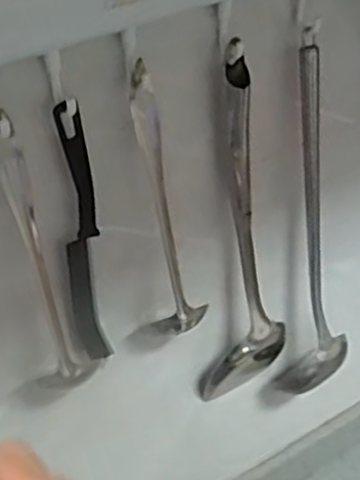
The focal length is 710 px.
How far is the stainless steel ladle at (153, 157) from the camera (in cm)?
54.6
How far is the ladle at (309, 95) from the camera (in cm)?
65.0
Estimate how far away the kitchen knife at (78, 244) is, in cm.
53.0
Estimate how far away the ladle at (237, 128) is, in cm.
64.2
